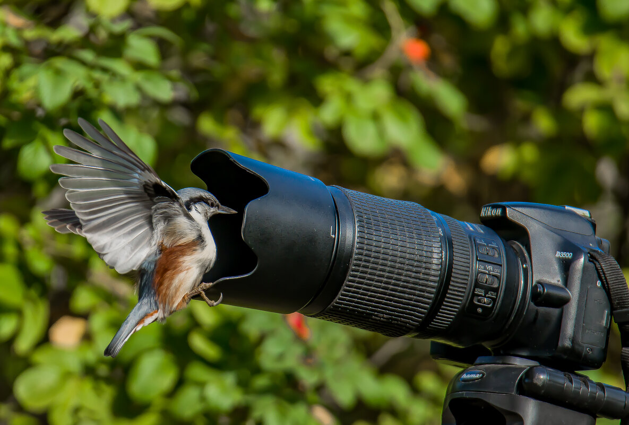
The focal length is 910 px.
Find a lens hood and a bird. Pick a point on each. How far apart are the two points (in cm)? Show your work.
Lens hood: at (267, 232), depth ≈ 49.5 cm
Bird: at (136, 224), depth ≈ 52.2 cm
Offset in the image plane ≈ 7.7 cm
Depth offset = 52.2 − 49.5 = 2.7 cm
Straight-line distance = √(offset in the image plane² + depth offset²) = √(7.7² + 2.7²) = 8.2 cm
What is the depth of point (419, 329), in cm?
55.3
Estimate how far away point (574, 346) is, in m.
0.54
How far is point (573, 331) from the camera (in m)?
0.54
